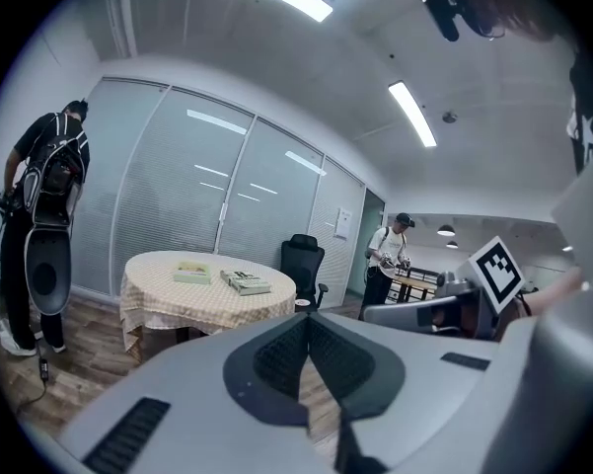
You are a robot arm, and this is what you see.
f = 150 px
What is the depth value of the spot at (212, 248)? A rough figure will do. The spot at (212, 248) sits about 142 cm away.
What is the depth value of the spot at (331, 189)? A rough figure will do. The spot at (331, 189) sits about 217 cm away.
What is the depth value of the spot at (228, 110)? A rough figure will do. The spot at (228, 110) sits about 131 cm away.
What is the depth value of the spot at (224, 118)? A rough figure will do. The spot at (224, 118) sits about 131 cm away.
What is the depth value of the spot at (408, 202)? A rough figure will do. The spot at (408, 202) sits about 268 cm away.
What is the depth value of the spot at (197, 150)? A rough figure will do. The spot at (197, 150) sits about 123 cm away.
